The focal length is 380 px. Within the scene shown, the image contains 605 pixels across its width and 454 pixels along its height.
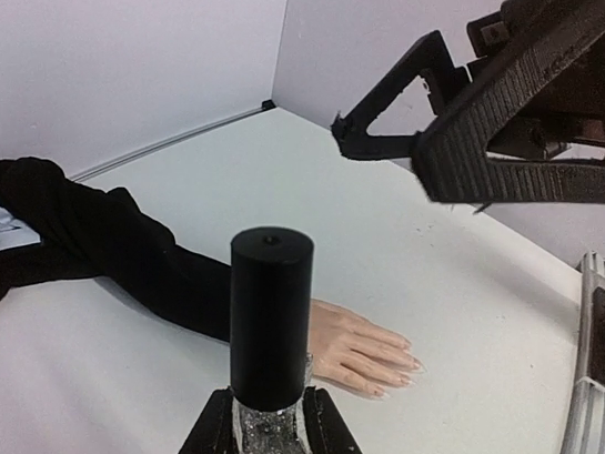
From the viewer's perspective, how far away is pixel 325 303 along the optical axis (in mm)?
382

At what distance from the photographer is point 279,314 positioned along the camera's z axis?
0.066 m

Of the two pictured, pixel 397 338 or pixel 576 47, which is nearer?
pixel 576 47

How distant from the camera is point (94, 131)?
0.520m

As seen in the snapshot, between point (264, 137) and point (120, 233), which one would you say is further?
point (264, 137)

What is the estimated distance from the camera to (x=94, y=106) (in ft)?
1.622

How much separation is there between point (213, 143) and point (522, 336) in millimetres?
568

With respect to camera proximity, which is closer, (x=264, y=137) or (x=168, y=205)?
(x=168, y=205)

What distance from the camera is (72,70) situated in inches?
17.00

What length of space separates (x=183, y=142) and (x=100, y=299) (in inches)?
13.79

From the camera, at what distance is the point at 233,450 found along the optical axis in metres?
0.075

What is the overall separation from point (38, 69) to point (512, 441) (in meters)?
0.716

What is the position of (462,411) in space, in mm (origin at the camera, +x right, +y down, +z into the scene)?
(164, 186, 330)

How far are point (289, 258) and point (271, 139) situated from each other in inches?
25.25

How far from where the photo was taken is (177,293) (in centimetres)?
33.3

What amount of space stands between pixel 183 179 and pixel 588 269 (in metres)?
0.699

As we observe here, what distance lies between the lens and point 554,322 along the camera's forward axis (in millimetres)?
444

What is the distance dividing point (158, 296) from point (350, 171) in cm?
41.0

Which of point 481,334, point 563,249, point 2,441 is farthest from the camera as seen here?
point 563,249

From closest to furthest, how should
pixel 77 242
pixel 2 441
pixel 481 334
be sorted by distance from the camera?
pixel 2 441 → pixel 77 242 → pixel 481 334

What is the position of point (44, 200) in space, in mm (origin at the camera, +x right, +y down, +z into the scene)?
(-281, -27, 346)

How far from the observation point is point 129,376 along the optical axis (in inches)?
11.73

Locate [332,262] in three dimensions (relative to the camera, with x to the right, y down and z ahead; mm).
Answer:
(37, 44, 464)
